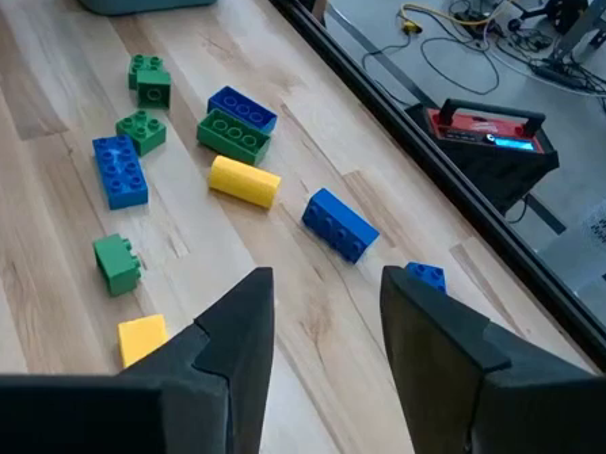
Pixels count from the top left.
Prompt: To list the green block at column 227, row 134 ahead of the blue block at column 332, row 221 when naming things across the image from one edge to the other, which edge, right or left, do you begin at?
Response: Left

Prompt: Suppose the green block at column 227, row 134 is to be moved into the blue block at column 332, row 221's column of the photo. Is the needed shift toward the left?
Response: No

